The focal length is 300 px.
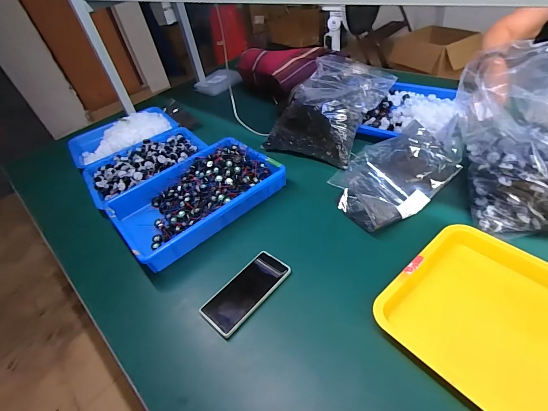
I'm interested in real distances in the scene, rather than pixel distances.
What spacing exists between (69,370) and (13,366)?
0.26m

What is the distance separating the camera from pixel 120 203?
2.098 ft

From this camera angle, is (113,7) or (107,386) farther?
(113,7)

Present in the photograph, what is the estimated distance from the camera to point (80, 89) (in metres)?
1.77

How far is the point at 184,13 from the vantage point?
1.01 m

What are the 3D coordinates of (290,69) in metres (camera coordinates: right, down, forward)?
(0.053, -0.433, 0.968)

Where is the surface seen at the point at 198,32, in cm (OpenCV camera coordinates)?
(-35.7, -82.0, 144.0)

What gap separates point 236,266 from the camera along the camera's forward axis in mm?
555

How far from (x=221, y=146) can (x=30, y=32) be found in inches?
62.28

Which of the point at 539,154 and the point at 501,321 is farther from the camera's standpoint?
the point at 539,154

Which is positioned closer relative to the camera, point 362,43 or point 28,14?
point 28,14

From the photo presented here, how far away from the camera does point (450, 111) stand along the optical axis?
0.75 m

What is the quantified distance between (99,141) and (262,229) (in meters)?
0.55

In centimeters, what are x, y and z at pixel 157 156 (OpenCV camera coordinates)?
(-28.6, -12.1, 74.3)

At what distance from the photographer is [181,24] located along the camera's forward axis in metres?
1.01

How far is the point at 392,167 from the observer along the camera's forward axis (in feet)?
2.10

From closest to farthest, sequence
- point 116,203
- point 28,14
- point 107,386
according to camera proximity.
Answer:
point 116,203, point 107,386, point 28,14

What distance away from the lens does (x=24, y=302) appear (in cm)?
106.9

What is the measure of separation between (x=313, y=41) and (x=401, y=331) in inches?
94.81

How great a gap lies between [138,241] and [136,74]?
1820 mm

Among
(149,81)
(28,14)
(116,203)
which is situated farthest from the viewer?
(149,81)

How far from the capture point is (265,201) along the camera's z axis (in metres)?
0.67

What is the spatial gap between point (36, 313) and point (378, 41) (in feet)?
8.90
